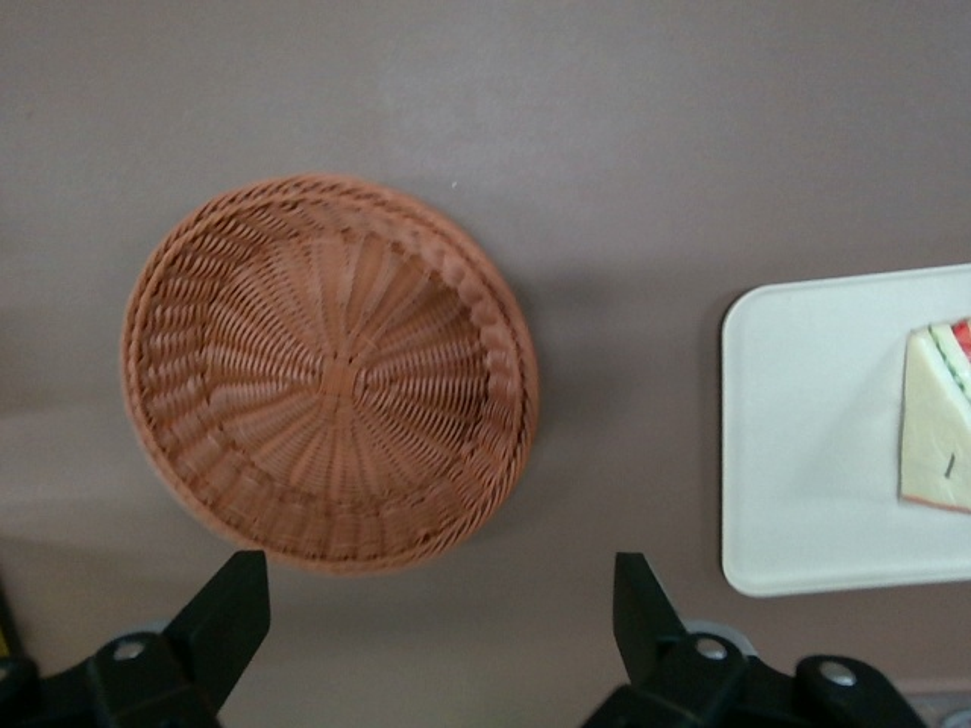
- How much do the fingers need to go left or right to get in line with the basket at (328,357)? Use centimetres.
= left by 10.7
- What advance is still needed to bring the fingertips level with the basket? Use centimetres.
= 28.3
